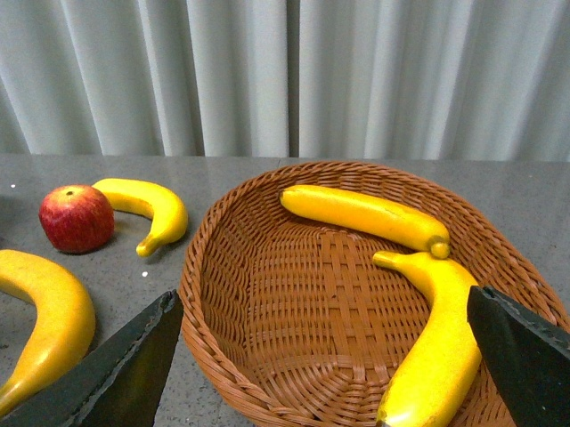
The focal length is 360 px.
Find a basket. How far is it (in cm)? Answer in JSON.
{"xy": [299, 329], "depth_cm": 27.7}
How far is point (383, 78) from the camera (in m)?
0.566
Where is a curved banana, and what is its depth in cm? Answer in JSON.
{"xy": [58, 342], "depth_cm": 23.7}
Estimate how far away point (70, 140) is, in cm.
65.3
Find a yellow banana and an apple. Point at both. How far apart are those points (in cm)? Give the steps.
Yellow banana: at (398, 222), depth ≈ 34.6 cm
Apple: at (76, 215), depth ≈ 36.3 cm
Difference in the image plane ≈ 32.6 cm
Depth difference = 36.3 − 34.6 = 1.7 cm
Distance = √(difference in the image plane² + depth difference²) = √(32.6² + 1.7²) = 32.6 cm
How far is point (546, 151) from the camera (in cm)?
62.6
